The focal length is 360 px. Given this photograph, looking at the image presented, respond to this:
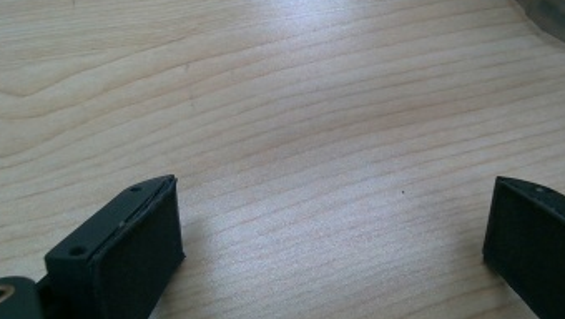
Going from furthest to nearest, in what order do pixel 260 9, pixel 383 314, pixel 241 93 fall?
pixel 260 9, pixel 241 93, pixel 383 314

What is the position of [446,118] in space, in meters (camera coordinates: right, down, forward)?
(0.055, -0.014, 0.119)

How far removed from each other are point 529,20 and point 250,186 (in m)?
0.130

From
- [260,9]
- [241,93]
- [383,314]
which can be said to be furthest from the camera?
[260,9]

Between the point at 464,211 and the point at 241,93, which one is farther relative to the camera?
the point at 241,93

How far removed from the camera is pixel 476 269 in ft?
0.308

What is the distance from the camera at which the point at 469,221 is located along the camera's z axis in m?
0.101

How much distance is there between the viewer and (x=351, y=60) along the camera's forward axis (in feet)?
0.437

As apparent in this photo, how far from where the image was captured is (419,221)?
101 millimetres

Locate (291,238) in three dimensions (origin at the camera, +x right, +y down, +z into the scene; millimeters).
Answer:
(3, 22, 101)

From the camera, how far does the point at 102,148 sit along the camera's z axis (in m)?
0.119

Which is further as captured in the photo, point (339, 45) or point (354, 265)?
point (339, 45)

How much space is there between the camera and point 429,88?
12.5 cm

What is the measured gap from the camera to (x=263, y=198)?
108 millimetres

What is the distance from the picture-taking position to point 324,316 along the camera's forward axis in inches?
3.55

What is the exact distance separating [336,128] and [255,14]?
0.063m

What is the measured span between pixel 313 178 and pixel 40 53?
115mm

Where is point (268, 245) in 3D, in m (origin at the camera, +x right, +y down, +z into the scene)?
(-0.004, 0.024, 0.100)

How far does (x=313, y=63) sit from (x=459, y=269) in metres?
0.084

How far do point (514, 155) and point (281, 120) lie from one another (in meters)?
0.076

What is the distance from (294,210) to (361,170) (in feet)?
0.080

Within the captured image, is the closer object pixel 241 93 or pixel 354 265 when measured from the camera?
pixel 354 265

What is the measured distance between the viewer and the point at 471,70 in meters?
0.129
